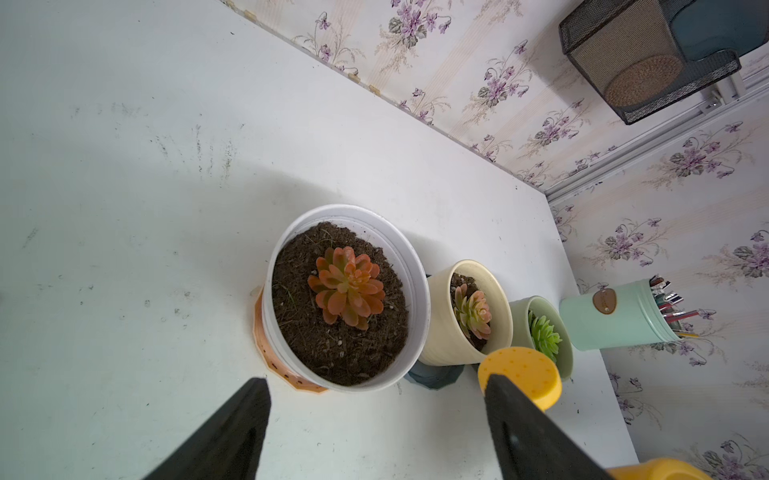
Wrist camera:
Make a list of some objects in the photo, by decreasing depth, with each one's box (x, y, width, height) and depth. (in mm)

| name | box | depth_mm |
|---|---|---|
| mint green pencil cup | [559, 279, 120, 72] | 490 |
| black mesh basket | [559, 0, 182, 124] | 424 |
| green plant pot | [509, 296, 65, 83] | 383 |
| green succulent plant | [528, 310, 34, 52] | 351 |
| green succulent plant | [454, 284, 37, 56] | 297 |
| white plant pot | [419, 260, 94, 106] | 280 |
| white plant pot | [262, 204, 169, 188] | 245 |
| orange succulent plant | [308, 246, 77, 84] | 199 |

